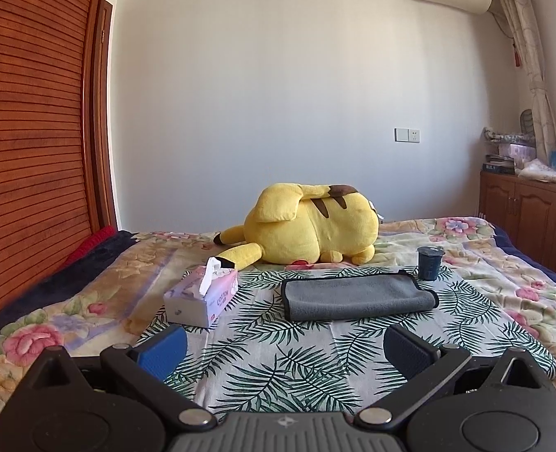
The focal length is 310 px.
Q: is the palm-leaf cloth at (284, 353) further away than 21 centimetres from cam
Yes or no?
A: Yes
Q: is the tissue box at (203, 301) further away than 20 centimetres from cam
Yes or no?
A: Yes
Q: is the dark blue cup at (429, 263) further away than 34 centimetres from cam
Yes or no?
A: Yes
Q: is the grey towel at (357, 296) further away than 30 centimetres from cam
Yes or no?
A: Yes
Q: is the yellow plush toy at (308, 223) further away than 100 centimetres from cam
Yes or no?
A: No
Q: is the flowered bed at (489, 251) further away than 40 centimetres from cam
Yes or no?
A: Yes
